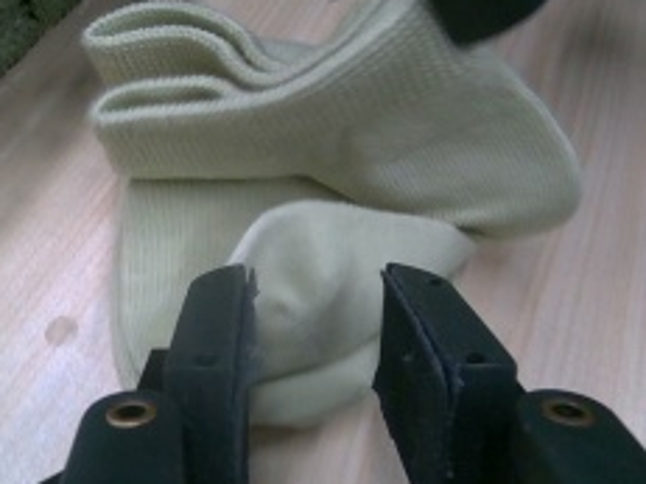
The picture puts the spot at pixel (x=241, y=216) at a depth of 0.119 m.
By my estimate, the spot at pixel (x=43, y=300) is 0.117 m from the camera.
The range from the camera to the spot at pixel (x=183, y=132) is 0.103 m.
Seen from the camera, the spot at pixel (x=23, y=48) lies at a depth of 0.148 m.
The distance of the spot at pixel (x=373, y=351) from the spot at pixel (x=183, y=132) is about 0.052 m.
